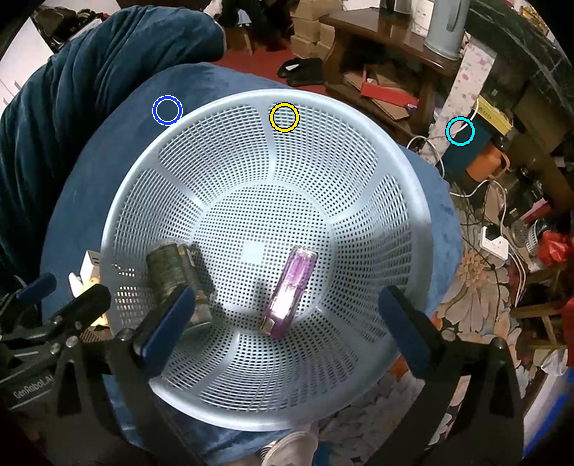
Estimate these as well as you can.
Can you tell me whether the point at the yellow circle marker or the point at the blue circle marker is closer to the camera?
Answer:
the point at the yellow circle marker
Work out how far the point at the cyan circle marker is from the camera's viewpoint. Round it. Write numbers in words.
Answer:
forty-nine centimetres
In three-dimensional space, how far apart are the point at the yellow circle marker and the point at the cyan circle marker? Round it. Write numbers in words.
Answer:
sixty-eight centimetres
